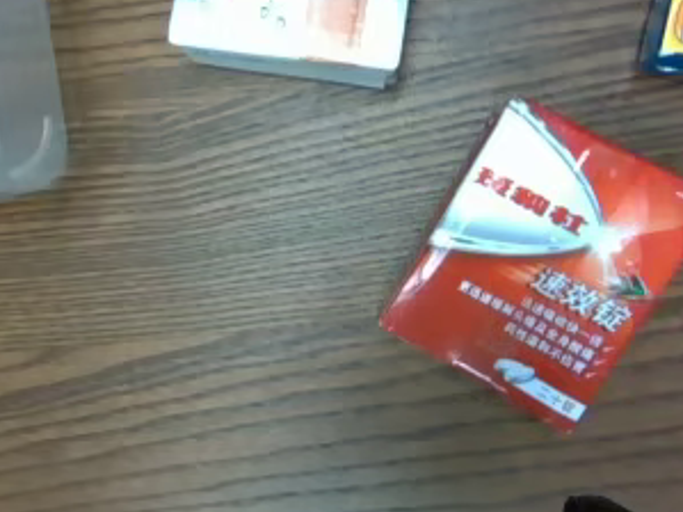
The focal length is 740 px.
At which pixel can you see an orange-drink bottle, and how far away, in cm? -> This image doesn't seem to have an orange-drink bottle in it.
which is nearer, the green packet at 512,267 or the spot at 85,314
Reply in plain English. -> I don't see any green packet in this image.
